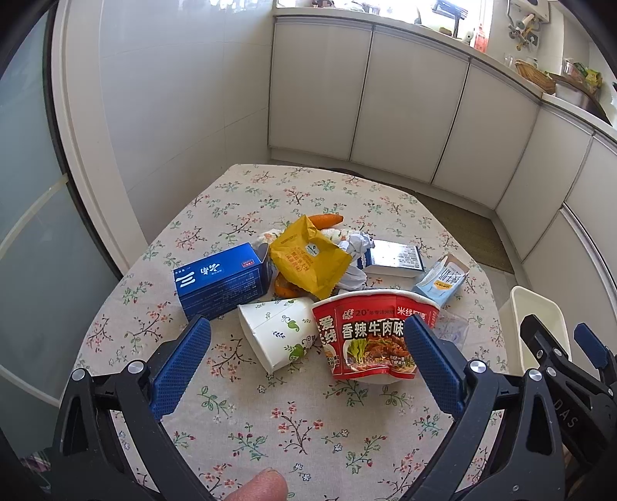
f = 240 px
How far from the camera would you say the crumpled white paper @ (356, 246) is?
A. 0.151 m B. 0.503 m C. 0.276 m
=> C.
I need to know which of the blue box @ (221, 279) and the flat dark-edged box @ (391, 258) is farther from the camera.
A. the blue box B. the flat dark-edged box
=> B.
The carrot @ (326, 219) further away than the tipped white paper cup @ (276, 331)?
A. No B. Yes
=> B.
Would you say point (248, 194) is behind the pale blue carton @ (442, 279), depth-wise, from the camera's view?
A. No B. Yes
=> B.
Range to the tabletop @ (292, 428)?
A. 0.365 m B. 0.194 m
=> B.
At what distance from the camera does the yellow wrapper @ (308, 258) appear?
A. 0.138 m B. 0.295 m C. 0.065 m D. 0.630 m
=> B.
